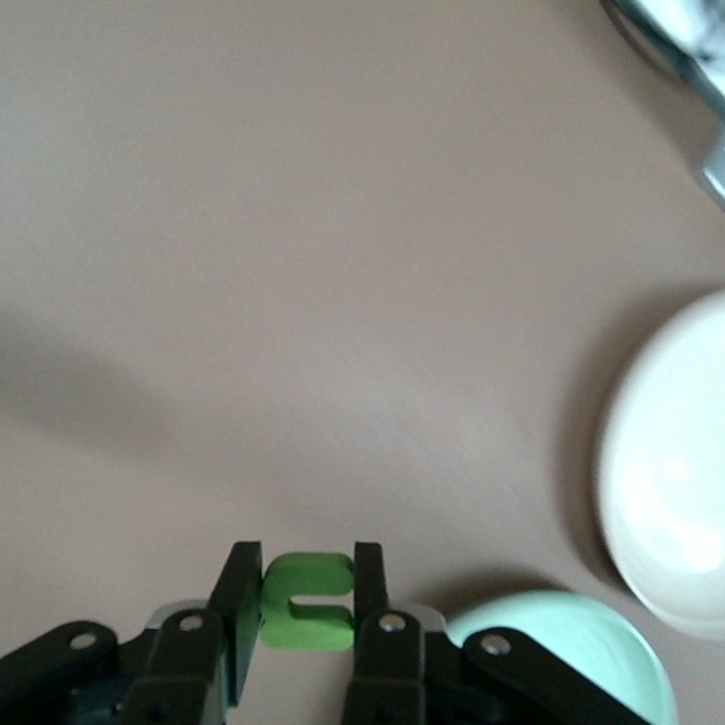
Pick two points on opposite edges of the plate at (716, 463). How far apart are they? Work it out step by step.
Actual size ~ 20.7 cm
Edge pixels: (715, 293), (715, 637)
Size in the image = 637 - 293 = 344 px
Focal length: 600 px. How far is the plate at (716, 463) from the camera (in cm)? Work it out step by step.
Distance = focal length * actual size / size in the image = 600 * 20.7 / 344 = 36.1 cm
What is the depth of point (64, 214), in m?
0.249
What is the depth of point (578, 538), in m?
0.342
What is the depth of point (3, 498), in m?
0.253
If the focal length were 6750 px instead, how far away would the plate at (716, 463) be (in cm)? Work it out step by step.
Distance = focal length * actual size / size in the image = 6750 * 20.7 / 344 = 406.2 cm
